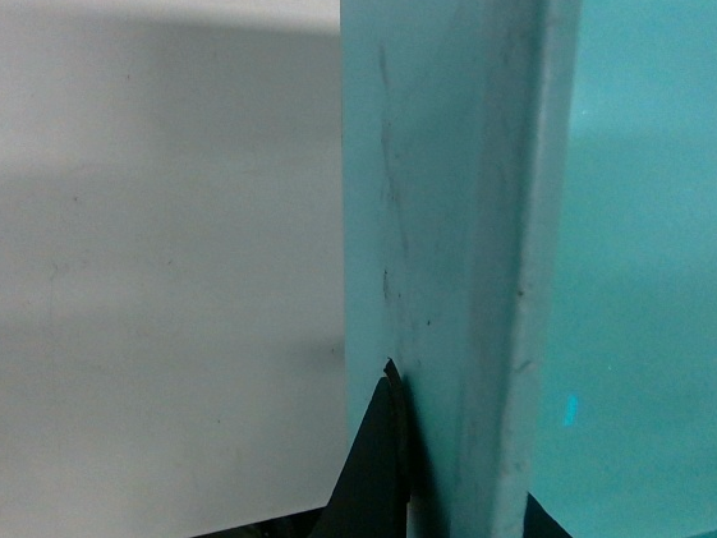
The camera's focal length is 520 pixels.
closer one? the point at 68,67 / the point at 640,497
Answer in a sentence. The point at 640,497 is closest.
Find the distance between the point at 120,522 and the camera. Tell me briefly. 268 millimetres or so.
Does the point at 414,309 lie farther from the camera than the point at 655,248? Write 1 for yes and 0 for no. 0
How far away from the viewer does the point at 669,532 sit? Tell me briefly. Close to 193 millimetres.
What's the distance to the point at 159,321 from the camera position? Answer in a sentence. That's 260 millimetres.
